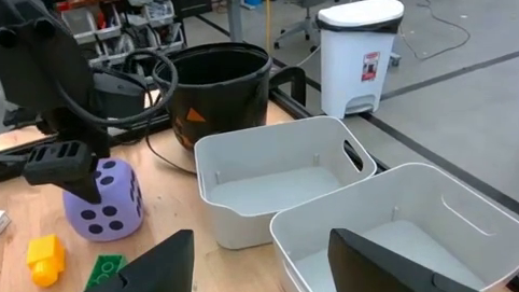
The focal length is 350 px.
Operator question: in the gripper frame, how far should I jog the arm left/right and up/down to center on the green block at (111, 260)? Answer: left by 14.2 cm and down by 16.5 cm
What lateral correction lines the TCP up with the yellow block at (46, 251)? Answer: left by 21.9 cm
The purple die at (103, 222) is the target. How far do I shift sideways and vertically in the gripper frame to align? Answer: left by 15.8 cm and down by 13.5 cm
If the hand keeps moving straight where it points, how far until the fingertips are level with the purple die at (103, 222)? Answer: 27.9 cm
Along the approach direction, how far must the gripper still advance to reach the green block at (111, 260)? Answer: 24.3 cm
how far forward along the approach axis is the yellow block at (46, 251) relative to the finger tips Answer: 25.2 cm
